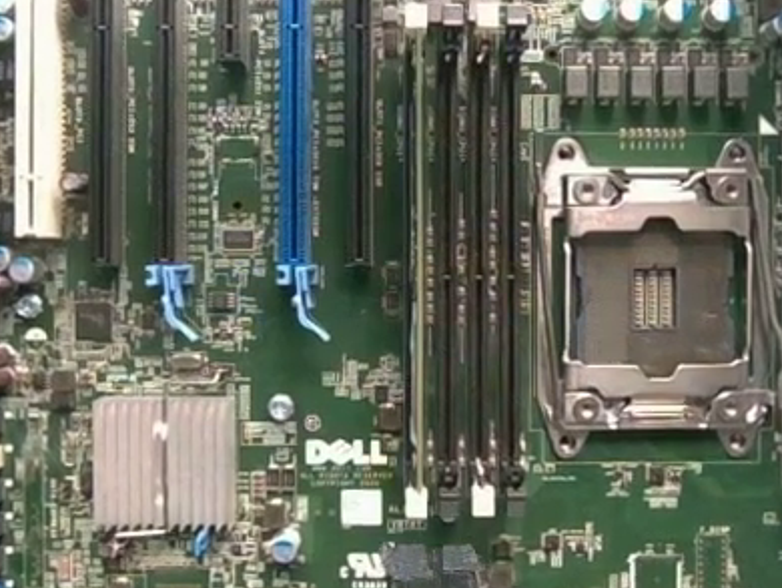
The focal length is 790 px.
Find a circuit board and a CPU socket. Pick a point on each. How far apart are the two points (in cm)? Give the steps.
Circuit board: at (686, 532), depth ≈ 26.1 cm
CPU socket: at (646, 289), depth ≈ 25.9 cm
Gap across the image ≈ 8.2 cm
Depth gap = 26.1 - 25.9 = 0.2 cm
Total distance = √(gap across the image² + depth gap²) = √(8.2² + 0.2²) = 8.2 cm
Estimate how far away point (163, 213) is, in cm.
25.3
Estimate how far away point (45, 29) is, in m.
0.250
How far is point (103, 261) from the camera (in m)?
0.251
